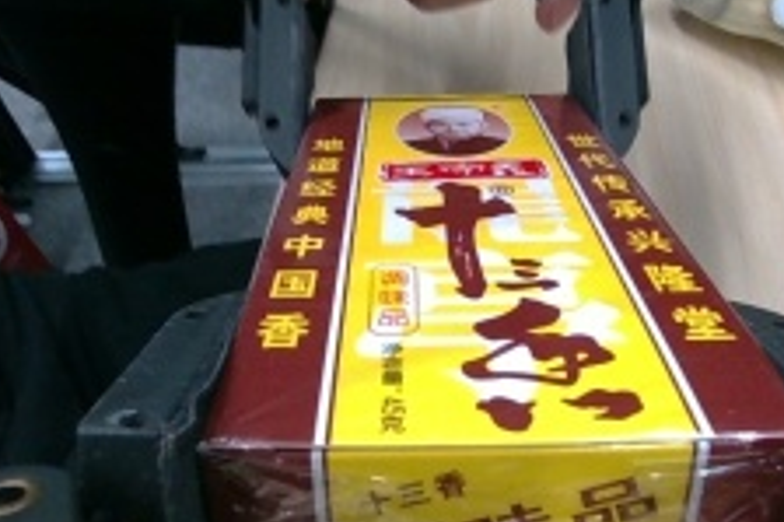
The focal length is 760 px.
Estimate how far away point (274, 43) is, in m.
0.16
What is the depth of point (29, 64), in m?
0.40
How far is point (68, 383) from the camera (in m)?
0.31
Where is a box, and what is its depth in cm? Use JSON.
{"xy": [512, 432], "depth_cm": 6.8}
